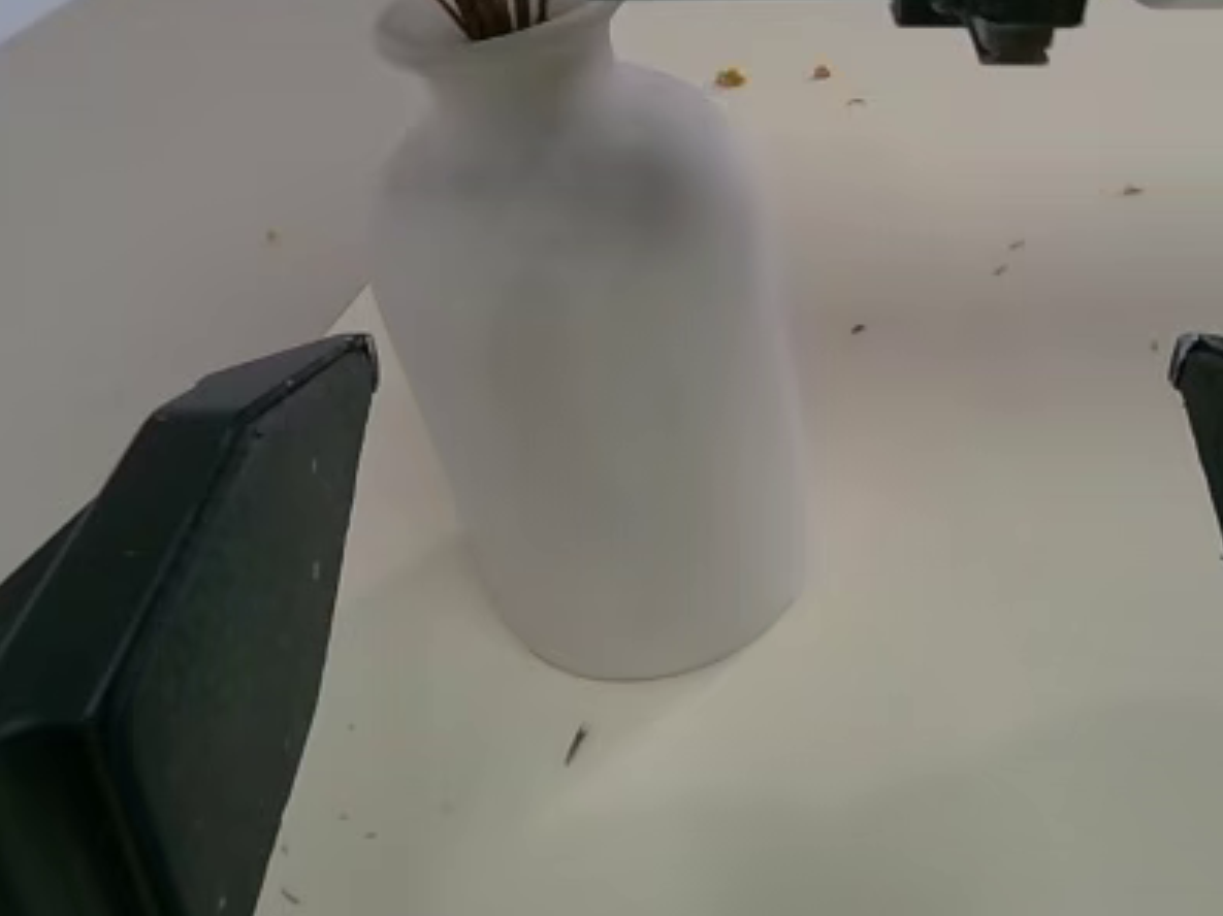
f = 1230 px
The width across the tall vase works out to 7 cm.
The tall vase appears at a camera distance of 21 cm.
